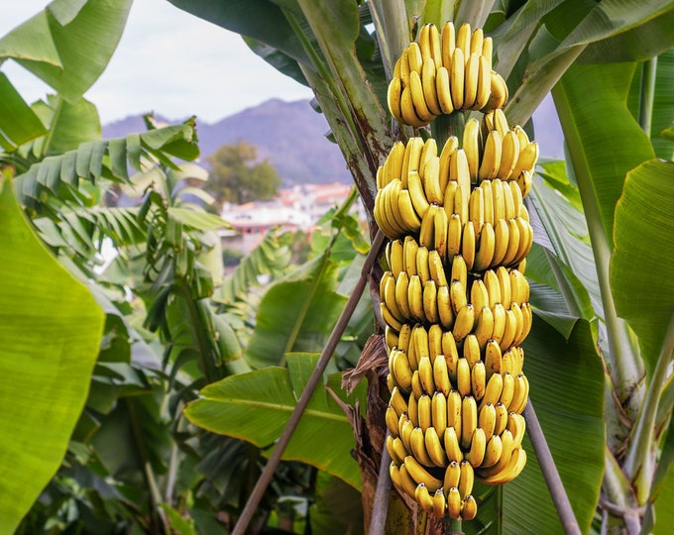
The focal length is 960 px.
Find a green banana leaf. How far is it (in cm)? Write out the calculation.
Pixel: (563, 433)
Edges: (527, 534), (583, 320)
Size in pixels = sqrt((583 - 527)**2 + (534 - 320)**2) = 221 px
True size ~ 64.4 cm
Depth = focal length * true size / size in pixels = 960 * 64.4 / 221 = 279.7 cm
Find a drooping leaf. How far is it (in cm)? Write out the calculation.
Pixel: (272, 413)
Edges: (202, 389), (353, 439)
Size in pixels = sqrt((353 - 202)**2 + (439 - 389)**2) = 159 px
True size ~ 54.3 cm
Depth = focal length * true size / size in pixels = 960 * 54.3 / 159 = 327.8 cm
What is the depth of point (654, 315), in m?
2.745
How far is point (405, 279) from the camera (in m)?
2.154
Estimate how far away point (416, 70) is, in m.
2.209
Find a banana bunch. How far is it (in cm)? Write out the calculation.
Pixel: (453, 276)
Edges: (449, 23), (457, 514)
Size in pixels = sqrt((457 - 449)**2 + (514 - 23)**2) = 491 px
True size ~ 109.8 cm
Depth = focal length * true size / size in pixels = 960 * 109.8 / 491 = 214.7 cm
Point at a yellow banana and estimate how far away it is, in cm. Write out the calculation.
Pixel: (472, 147)
Edges: (471, 119), (474, 181)
Size in pixels = sqrt((474 - 471)**2 + (181 - 119)**2) = 62 px
True size ~ 14.2 cm
Depth = focal length * true size / size in pixels = 960 * 14.2 / 62 = 219.9 cm
